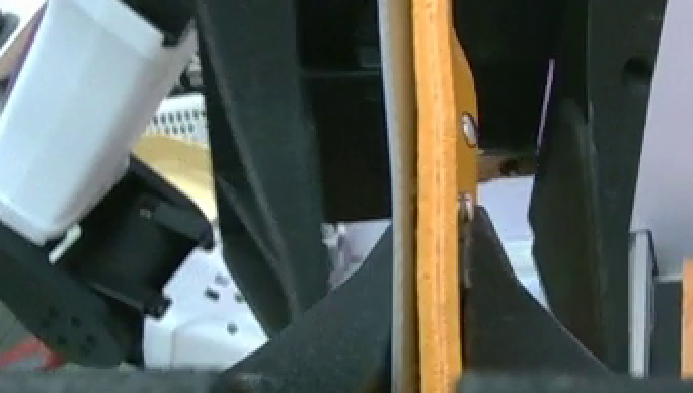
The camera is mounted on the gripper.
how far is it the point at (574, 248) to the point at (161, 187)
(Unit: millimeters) ~328 millimetres
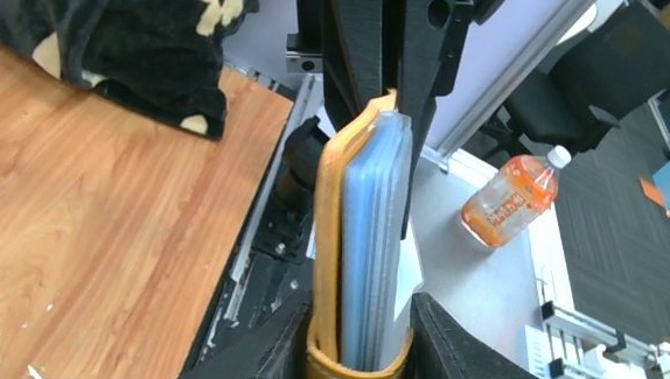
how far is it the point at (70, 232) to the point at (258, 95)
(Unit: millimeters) ~382 millimetres
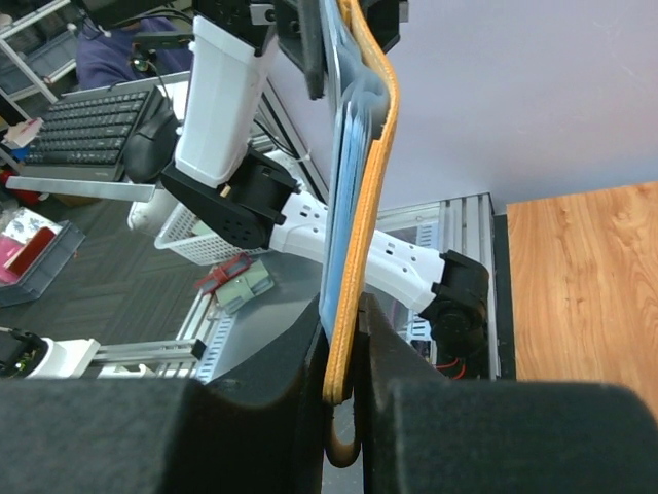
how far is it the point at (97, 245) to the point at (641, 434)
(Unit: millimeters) ~3709 millimetres
